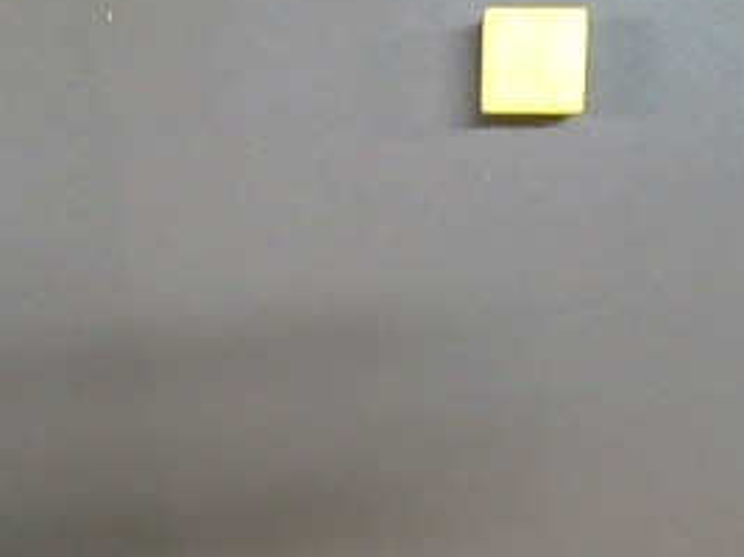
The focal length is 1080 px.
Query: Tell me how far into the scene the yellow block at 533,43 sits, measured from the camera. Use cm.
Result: Around 53.6 centimeters.
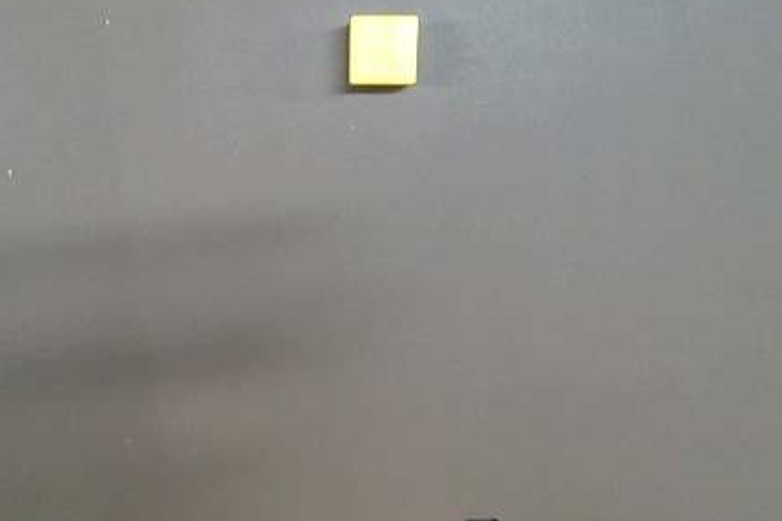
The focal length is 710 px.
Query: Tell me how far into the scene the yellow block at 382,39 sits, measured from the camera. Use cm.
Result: Around 54.0 centimeters.
